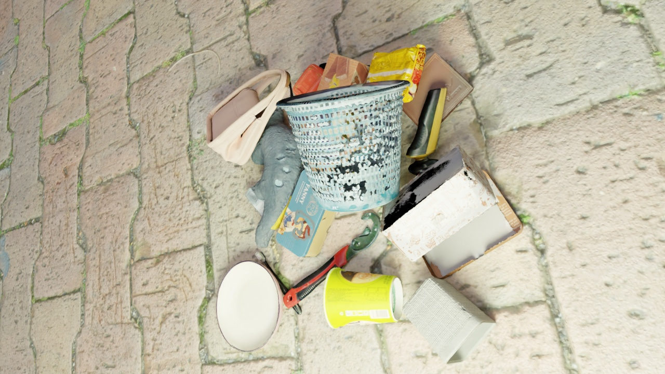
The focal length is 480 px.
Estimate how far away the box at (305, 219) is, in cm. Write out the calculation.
Opposite edges: (305, 171), (276, 240)
Actual size across the view ≈ 15.5 cm
Size in pixels = √((305 - 276)² + (240 - 171)²) = 75 px
Depth = focal length · actual size / size in pixels = 480 · 15.5 / 75 = 99.2 cm
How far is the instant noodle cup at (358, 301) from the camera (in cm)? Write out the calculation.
Opposite edges: (323, 298), (403, 298)
Actual size across the view ≈ 14.5 cm
Size in pixels = 403 - 323 = 80 px
Depth = focal length · actual size / size in pixels = 480 · 14.5 / 80 = 87.0 cm
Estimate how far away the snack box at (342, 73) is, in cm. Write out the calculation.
Opposite edges: (322, 72), (368, 72)
Actual size across the view ≈ 9.4 cm
Size in pixels = 368 - 322 = 46 px
Depth = focal length · actual size / size in pixels = 480 · 9.4 / 46 = 98.1 cm
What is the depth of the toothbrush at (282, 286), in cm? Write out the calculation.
Opposite edges: (256, 251), (301, 313)
Actual size across the view ≈ 16.5 cm
Size in pixels = √((301 - 256)² + (313 - 251)²) = 77 px
Depth = focal length · actual size / size in pixels = 480 · 16.5 / 77 = 102.9 cm
